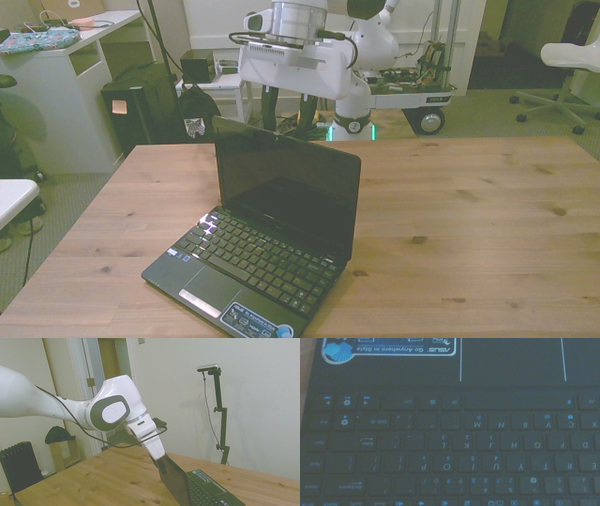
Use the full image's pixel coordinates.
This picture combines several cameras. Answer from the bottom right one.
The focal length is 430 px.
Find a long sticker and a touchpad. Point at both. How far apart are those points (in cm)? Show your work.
Long sticker: at (389, 342), depth ≈ 36.6 cm
Touchpad: at (512, 352), depth ≈ 36.7 cm
Difference across the image ≈ 10.5 cm
Depth difference = 36.7 - 36.6 = 0.1 cm
Total distance = √(difference across the image² + depth difference²) = √(10.5² + 0.1²) = 10.5 cm
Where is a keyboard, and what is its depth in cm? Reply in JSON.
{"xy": [492, 460], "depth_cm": 33.0}
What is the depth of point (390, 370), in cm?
35.6
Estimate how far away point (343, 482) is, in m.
0.321
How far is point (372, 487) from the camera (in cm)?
32.0
